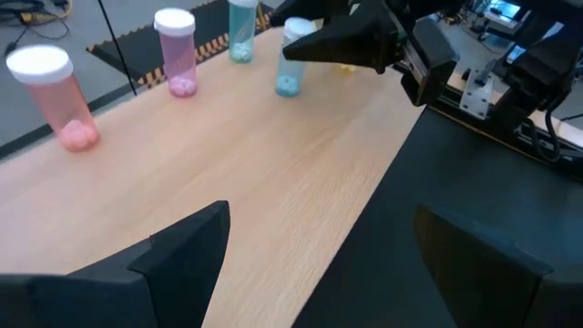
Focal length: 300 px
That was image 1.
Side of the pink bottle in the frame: left.
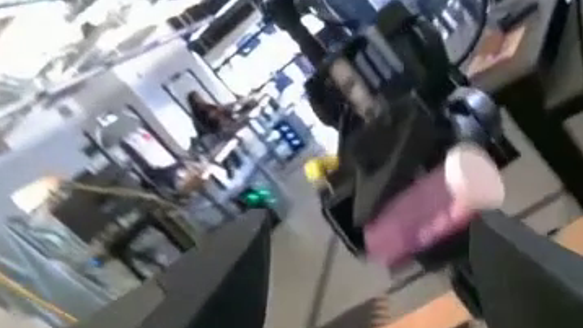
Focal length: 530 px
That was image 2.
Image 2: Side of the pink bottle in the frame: right.
